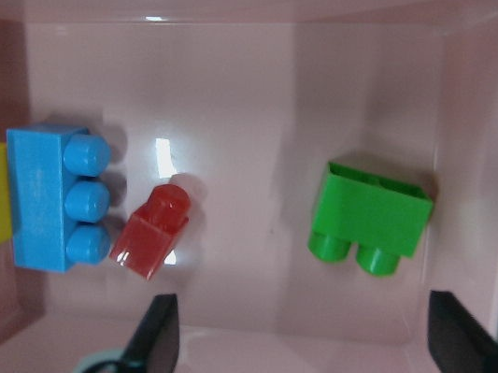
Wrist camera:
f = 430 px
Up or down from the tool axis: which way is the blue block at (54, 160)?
up
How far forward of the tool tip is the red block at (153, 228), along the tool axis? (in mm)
118
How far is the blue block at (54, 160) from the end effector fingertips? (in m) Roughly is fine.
0.19
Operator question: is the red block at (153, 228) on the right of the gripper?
no
